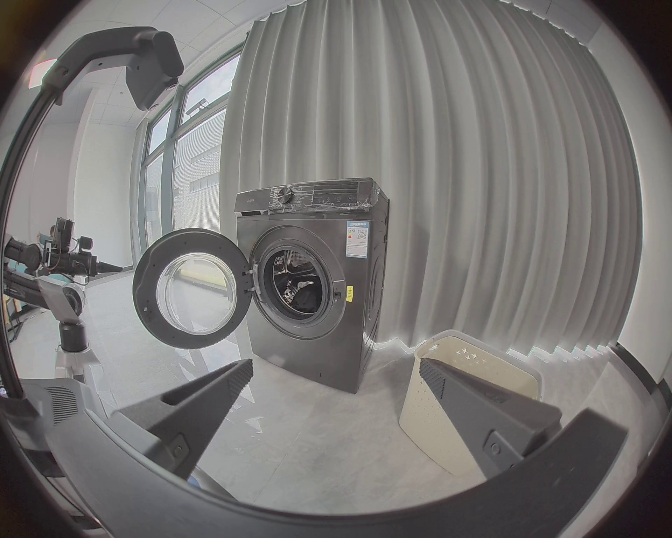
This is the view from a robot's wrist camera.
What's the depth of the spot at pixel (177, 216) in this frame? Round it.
Maybe 191 centimetres.

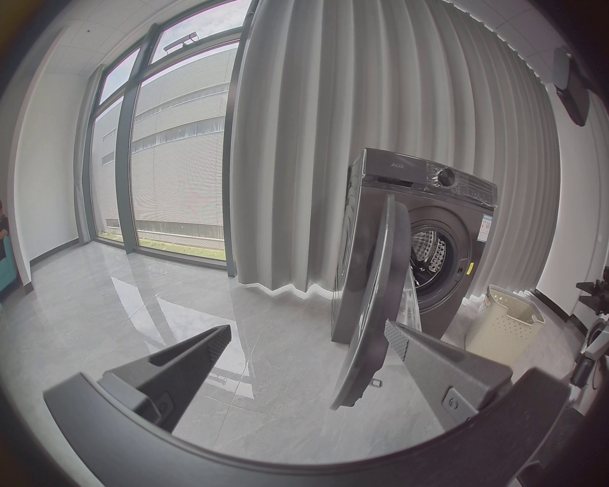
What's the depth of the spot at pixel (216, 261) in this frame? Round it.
Maybe 133 centimetres.

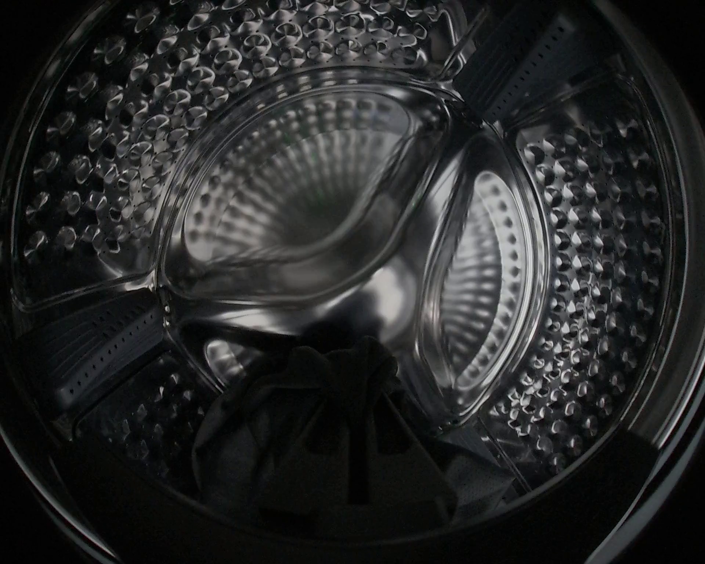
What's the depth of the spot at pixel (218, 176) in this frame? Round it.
Maybe 16 centimetres.

